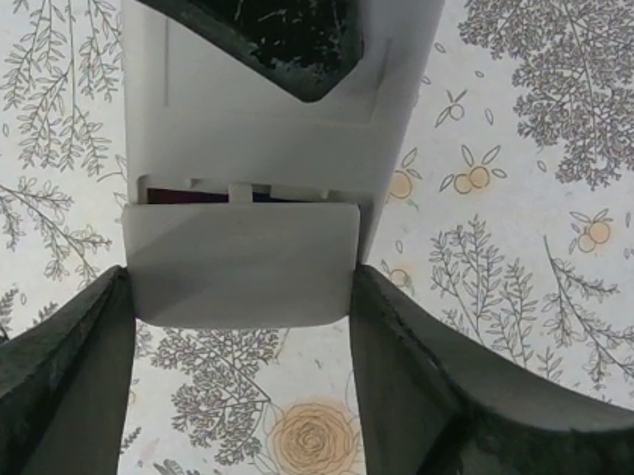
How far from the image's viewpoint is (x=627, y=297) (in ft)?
1.051

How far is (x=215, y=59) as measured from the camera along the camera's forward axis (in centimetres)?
10.9

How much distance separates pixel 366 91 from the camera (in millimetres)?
117

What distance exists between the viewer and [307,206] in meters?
0.132

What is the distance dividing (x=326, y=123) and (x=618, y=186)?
0.234m

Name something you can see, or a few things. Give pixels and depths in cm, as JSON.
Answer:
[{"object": "thin dark strip", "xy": [202, 194], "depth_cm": 13.2}]

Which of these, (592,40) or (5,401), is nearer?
(5,401)

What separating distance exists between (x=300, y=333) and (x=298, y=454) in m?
0.059

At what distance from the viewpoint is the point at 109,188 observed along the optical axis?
294 millimetres

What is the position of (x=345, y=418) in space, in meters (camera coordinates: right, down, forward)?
(0.013, 0.085, 0.318)

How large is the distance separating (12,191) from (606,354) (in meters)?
0.287

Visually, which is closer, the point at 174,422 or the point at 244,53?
the point at 244,53

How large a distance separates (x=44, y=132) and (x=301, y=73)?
0.731ft

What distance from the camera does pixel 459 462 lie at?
0.215ft

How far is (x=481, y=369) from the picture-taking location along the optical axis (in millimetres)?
89

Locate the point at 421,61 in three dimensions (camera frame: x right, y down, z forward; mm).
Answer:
(18, -31, 115)

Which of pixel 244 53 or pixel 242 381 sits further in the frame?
pixel 242 381

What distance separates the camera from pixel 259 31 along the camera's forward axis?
9.6 cm
